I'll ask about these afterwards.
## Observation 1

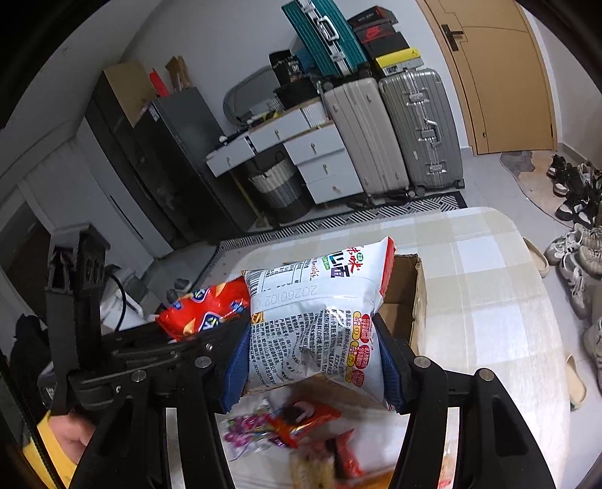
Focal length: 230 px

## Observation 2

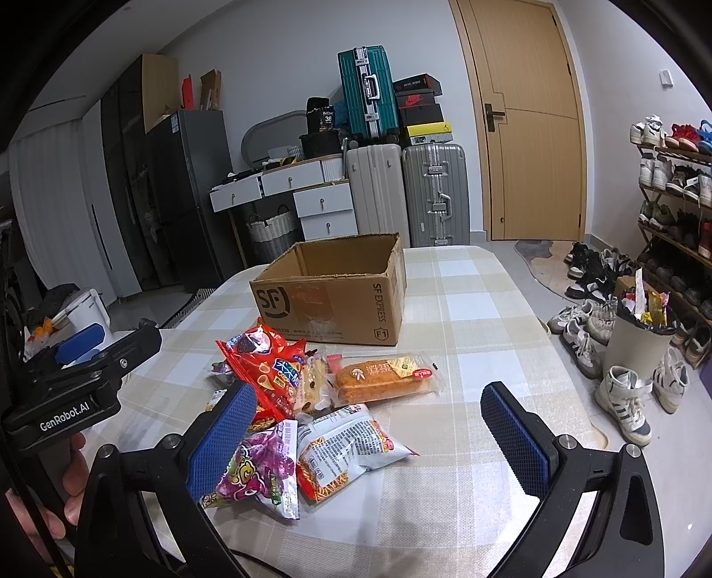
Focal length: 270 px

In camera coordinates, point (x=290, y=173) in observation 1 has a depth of one thousand five hundred forty-five millimetres.
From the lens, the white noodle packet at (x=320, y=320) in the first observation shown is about eighty-six millimetres away.
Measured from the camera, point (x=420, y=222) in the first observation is four hundred twenty-one millimetres away.
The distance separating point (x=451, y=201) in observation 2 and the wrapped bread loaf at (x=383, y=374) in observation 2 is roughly one thousand three hundred seventy-five millimetres.
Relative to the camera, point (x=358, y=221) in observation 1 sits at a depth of one thousand three hundred sixty-six millimetres.
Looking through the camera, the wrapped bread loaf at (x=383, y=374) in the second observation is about two hundred fifty-seven millimetres away.
